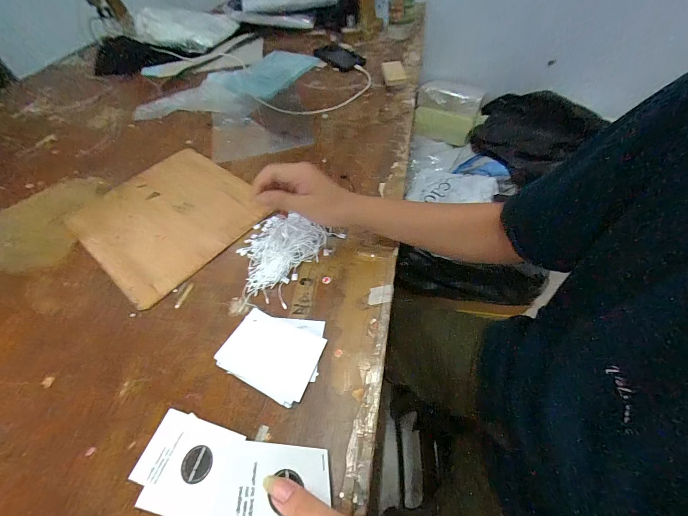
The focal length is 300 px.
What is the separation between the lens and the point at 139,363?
348 mm

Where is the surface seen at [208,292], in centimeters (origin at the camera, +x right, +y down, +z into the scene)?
(-18.1, 4.6, 39.9)

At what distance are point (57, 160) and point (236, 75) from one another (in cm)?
45.1

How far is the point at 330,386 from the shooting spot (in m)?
0.315

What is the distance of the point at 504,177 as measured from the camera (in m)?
1.006

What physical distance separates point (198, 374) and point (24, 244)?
410mm

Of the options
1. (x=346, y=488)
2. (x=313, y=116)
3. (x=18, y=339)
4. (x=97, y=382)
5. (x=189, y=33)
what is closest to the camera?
(x=346, y=488)

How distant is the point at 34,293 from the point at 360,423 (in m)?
0.490

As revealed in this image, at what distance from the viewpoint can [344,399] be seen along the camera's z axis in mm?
307

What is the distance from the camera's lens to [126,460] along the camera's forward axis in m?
0.292

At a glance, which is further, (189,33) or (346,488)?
(189,33)

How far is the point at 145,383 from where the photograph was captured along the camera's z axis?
335 millimetres

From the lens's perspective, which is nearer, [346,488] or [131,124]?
[346,488]

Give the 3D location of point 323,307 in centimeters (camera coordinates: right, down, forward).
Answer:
(-2.6, 6.2, 37.3)

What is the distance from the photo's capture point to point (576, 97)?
3.597ft

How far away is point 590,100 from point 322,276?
130.9 centimetres

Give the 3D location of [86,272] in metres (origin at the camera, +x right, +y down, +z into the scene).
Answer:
(-0.370, 0.021, 0.428)

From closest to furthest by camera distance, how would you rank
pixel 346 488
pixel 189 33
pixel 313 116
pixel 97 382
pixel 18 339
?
pixel 346 488, pixel 97 382, pixel 18 339, pixel 313 116, pixel 189 33

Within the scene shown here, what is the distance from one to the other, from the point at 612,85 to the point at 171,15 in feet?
4.965

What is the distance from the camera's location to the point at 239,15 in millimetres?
977

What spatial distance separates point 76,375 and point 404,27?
3.368 feet

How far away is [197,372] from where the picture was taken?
33.5cm

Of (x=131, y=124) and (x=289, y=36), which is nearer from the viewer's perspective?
(x=131, y=124)
